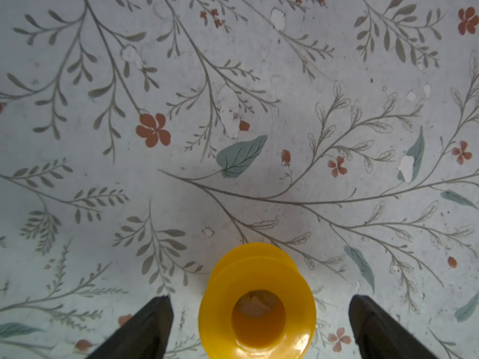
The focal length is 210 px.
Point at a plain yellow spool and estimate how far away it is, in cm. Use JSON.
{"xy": [254, 348], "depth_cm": 10.0}
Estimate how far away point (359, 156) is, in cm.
13.0
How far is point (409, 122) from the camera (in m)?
0.133
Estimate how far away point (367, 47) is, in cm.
12.7
